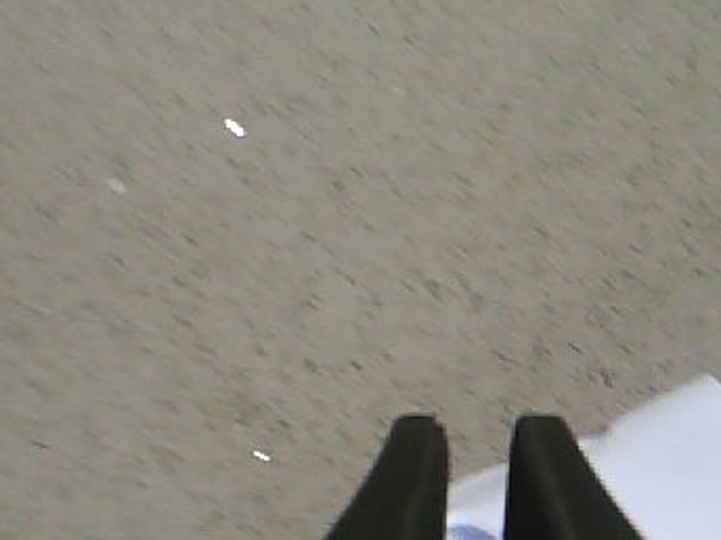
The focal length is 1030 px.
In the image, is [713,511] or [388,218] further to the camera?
[388,218]

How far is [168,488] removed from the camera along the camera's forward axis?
0.292 meters

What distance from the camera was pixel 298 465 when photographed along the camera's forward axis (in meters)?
0.303

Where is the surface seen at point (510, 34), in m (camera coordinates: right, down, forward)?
(0.068, -0.108, 0.461)

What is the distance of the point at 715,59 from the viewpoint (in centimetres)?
48.1

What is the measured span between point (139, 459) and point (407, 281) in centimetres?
10.6

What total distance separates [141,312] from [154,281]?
0.013m

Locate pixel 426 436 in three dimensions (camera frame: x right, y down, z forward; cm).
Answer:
(0.7, 1.7, 10.5)

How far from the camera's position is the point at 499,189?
15.49 inches

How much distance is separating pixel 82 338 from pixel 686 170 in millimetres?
248

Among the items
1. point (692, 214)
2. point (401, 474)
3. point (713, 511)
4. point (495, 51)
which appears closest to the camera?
point (401, 474)

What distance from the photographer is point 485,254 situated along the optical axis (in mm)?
369

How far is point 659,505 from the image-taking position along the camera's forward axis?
24.8 cm

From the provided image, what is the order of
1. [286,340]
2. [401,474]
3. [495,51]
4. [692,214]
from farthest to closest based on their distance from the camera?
[495,51]
[692,214]
[286,340]
[401,474]

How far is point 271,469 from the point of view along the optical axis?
0.301m

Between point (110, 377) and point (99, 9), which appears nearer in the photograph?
point (110, 377)

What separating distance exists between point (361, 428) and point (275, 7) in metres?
0.207

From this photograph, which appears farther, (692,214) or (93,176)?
(692,214)

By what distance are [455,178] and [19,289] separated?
15.7cm

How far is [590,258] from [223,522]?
0.166 metres

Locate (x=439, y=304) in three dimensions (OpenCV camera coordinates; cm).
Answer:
(2.7, 1.2, 35.0)

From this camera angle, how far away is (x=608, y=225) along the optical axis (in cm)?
39.1

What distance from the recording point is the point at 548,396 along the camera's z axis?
1.092 ft
